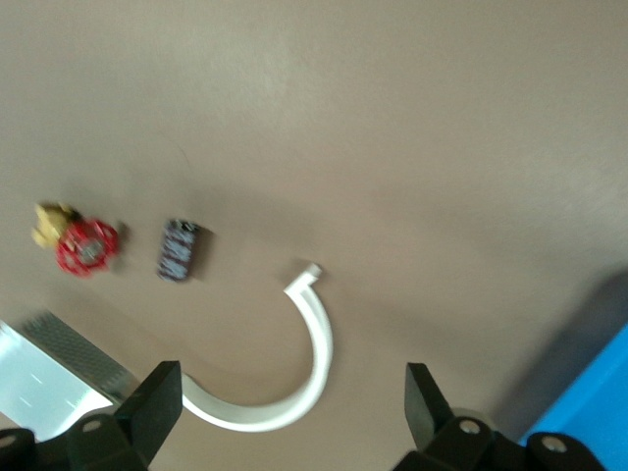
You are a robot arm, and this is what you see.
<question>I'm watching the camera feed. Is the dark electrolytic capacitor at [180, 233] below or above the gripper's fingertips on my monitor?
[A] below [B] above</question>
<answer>[B]</answer>
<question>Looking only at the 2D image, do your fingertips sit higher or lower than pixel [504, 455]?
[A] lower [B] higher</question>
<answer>[B]</answer>
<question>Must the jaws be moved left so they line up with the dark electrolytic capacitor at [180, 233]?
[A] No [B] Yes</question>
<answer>[B]</answer>
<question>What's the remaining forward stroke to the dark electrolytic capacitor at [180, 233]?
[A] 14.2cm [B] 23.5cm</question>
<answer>[A]</answer>
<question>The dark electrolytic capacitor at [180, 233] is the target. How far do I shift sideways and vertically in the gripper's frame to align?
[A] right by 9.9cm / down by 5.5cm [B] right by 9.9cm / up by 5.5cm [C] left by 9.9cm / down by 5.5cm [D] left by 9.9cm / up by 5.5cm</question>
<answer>[D]</answer>
